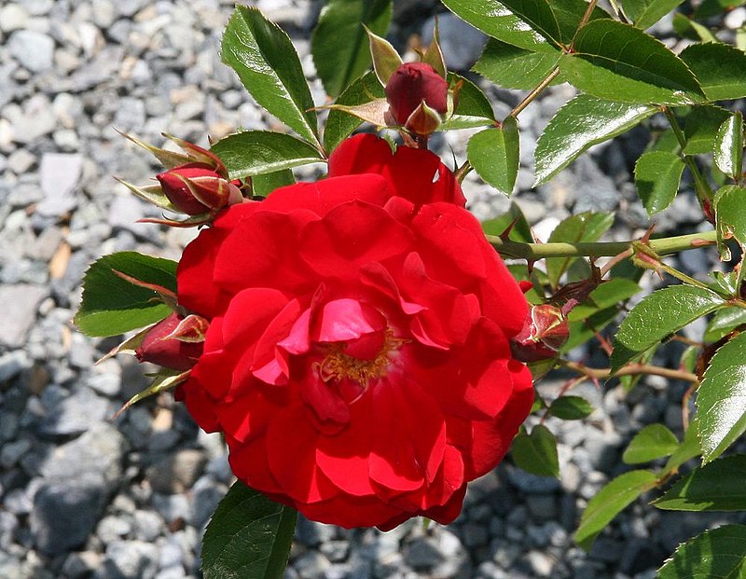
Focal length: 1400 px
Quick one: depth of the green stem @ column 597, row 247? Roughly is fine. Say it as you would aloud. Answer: thirteen inches
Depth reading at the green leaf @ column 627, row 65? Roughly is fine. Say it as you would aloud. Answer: twelve inches
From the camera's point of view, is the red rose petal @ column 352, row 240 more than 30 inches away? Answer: no
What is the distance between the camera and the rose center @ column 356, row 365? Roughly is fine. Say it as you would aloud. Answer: twelve inches
